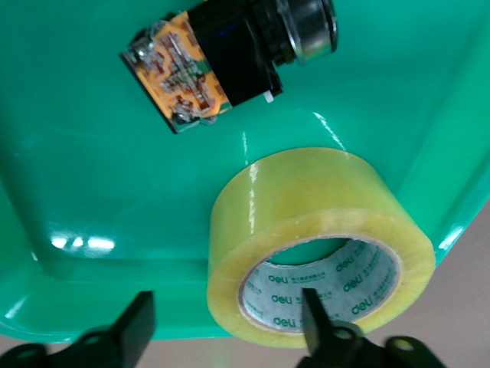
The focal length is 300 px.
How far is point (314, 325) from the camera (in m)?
0.121
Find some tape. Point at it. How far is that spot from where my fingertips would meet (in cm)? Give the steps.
Where the fingertips would meet: at (228, 299), depth: about 16.4 cm
Tape: at (317, 201), depth: about 12.2 cm
Forward = object depth - fingertip depth = 12.2 - 16.4 = -4.2 cm
Right of the fingertips: about 3.9 cm
Down from the fingertips: about -5.7 cm
Total distance = sqrt(forward^2 + right^2 + down^2) = sqrt((-4.2)^2 + 3.9^2 + (-5.7)^2) = 8.1 cm
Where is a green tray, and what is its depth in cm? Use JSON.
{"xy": [108, 195], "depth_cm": 15.6}
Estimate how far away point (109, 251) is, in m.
0.182
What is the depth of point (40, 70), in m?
0.116
